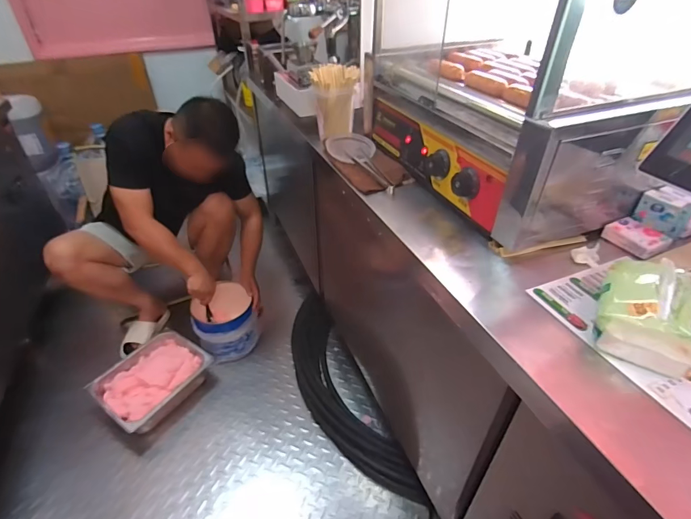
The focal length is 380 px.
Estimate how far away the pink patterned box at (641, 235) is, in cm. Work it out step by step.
Endpoints: (607, 224), (663, 252)
Real span ≈ 10.1 cm
Span in pixels = √((663 - 607)² + (252 - 224)²) = 63 px
Depth = focal length × real span / span in pixels = 380 × 10.1 / 63 = 60.9 cm
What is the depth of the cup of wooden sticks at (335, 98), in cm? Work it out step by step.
Endpoints: (333, 63), (344, 136)
Real span ≈ 19.0 cm
Span in pixels = √((344 - 333)² + (136 - 63)²) = 74 px
Depth = focal length × real span / span in pixels = 380 × 19.0 / 74 = 97.6 cm
